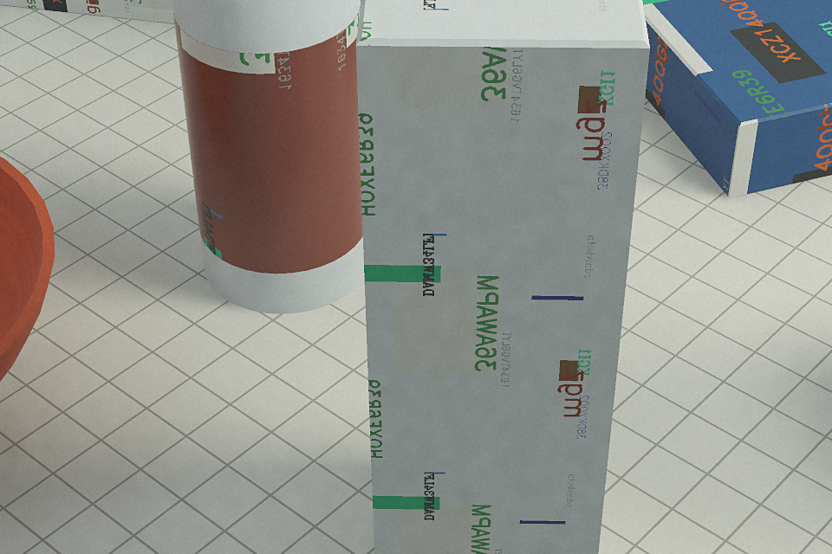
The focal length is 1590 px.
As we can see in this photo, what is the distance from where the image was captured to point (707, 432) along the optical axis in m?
0.414

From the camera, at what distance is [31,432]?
41.6 cm

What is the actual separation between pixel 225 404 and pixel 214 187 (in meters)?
0.059

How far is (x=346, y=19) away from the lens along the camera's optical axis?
40.4 cm

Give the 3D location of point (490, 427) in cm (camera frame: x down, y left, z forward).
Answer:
(2.6, -1.3, 27.6)

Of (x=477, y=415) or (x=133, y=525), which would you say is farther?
(x=133, y=525)

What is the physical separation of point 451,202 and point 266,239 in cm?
19.5

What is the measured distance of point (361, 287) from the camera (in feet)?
1.510

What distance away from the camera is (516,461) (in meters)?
0.282

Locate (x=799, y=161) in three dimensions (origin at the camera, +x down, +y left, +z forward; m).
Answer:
(-0.036, -0.118, 0.491)

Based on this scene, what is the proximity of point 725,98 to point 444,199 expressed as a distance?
0.259 m

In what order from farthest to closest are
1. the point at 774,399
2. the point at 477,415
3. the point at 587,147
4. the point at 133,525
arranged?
the point at 774,399 > the point at 133,525 > the point at 477,415 > the point at 587,147

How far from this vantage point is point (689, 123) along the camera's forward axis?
1.659ft

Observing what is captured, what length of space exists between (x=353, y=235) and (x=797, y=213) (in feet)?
0.459

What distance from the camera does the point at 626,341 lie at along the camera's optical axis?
0.442 m

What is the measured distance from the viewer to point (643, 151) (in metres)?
0.511

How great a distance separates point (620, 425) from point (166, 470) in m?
0.118

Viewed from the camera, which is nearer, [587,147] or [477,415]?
[587,147]

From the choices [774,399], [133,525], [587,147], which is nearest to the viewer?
[587,147]

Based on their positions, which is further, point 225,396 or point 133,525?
point 225,396

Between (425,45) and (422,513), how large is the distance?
100 mm

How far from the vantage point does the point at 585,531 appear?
29.3 cm

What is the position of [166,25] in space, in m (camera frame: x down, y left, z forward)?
(-0.091, 0.090, 0.573)
